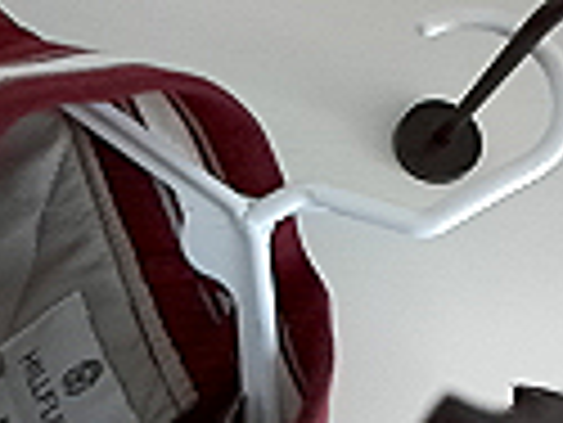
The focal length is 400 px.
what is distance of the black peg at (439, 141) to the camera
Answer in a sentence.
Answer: Looking through the camera, the black peg at (439, 141) is about 21.7 cm away.
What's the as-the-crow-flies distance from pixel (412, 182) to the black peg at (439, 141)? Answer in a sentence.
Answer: The direct distance between pixel (412, 182) and the black peg at (439, 141) works out to 2.6 cm.
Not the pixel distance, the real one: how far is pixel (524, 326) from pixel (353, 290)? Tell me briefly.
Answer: Between pixel (524, 326) and pixel (353, 290), the distance is 9.2 cm.
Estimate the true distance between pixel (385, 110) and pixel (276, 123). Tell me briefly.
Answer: Between pixel (385, 110) and pixel (276, 123), the distance is 6.3 cm.
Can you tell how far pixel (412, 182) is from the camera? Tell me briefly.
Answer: The distance between the lens and pixel (412, 182) is 22.1 cm.
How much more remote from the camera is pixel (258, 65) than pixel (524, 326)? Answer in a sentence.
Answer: Along the depth axis, pixel (258, 65) lies beyond pixel (524, 326) by 3.6 cm.
